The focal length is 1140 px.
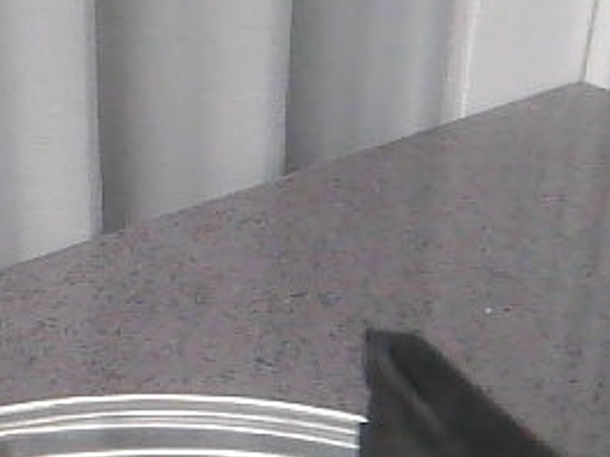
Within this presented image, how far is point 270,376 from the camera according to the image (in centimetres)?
46.8

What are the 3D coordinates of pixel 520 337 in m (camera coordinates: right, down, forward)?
(0.091, 0.046, 0.509)

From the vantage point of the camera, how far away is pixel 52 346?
1.545 ft

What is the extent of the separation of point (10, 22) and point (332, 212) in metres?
0.194

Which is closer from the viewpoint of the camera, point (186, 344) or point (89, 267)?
point (186, 344)

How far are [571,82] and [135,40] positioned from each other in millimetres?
334

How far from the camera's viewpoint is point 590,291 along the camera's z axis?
1.799 ft

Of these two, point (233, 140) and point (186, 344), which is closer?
point (186, 344)

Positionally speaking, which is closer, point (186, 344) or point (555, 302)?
point (186, 344)

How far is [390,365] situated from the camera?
0.111 m

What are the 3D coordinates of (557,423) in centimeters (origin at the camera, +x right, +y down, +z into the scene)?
(9.4, 7.3, 45.8)

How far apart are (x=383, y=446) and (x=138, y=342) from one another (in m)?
0.375

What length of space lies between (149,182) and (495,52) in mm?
241

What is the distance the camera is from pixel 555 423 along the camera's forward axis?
458mm

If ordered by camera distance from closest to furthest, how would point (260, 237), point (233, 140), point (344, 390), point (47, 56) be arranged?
1. point (344, 390)
2. point (47, 56)
3. point (260, 237)
4. point (233, 140)

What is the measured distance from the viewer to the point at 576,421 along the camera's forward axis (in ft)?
1.512

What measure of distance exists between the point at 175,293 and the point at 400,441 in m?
0.412

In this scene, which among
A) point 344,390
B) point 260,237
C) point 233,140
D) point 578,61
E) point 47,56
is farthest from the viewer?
point 578,61

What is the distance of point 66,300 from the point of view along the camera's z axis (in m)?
0.503

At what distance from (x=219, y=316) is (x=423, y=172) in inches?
7.48

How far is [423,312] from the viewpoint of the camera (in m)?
0.521

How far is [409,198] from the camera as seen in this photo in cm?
62.1

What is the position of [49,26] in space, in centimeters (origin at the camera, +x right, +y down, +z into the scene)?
(-11.6, -9.2, 51.0)
